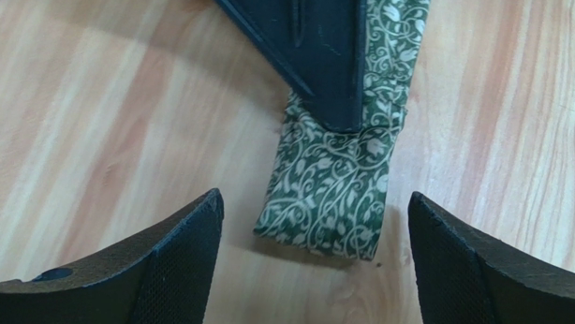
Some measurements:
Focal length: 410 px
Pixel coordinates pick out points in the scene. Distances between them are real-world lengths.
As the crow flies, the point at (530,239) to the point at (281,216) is 10.1 cm.
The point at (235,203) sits 16.0 cm from the camera.
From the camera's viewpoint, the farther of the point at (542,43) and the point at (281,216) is the point at (542,43).
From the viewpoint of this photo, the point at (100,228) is 15.9 cm away.
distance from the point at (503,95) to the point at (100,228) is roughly 17.3 cm
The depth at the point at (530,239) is 15.4 cm.
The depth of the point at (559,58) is 17.1 cm.
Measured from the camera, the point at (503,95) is 16.7 cm away.
